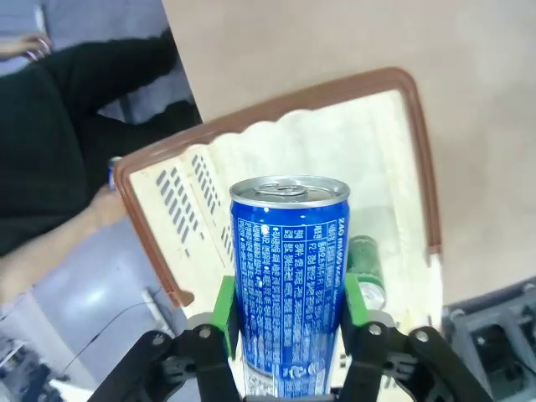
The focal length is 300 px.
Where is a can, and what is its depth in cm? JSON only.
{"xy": [289, 219], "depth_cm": 10.4}
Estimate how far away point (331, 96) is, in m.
0.189
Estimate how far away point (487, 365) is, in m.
1.065
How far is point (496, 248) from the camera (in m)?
0.391
